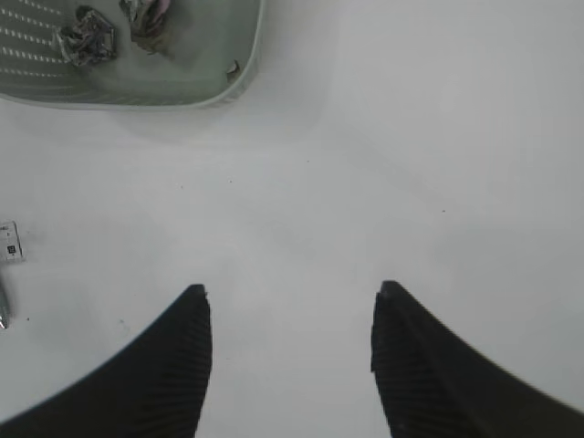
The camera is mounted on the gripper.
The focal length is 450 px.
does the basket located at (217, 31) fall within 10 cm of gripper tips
No

